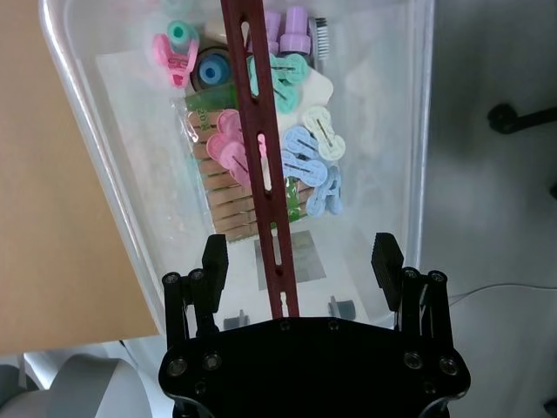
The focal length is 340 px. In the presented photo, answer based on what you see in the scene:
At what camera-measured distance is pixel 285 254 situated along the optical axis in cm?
20.6

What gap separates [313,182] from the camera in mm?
320

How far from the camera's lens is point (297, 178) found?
336 mm

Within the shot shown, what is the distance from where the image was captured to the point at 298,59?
0.955 ft

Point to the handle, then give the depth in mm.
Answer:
(258, 131), 174 mm

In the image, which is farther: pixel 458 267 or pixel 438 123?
pixel 458 267

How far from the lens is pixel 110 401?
51.2cm

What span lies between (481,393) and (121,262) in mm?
1656

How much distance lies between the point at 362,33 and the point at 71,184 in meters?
0.352

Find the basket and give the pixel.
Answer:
(105, 174)

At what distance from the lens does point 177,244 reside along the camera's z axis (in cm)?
38.9

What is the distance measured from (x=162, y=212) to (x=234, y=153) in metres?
0.128

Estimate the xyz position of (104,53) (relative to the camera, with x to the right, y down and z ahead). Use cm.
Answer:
(-15.6, -14.0, 30.4)

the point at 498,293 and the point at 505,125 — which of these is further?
the point at 498,293

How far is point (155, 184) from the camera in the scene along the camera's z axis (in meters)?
0.356

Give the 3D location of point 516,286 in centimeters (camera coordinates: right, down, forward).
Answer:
(82.0, 26.1, 115.8)

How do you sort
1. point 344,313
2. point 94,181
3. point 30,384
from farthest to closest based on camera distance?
point 30,384
point 94,181
point 344,313

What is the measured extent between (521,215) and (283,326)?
1.163m

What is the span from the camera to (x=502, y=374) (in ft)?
4.614
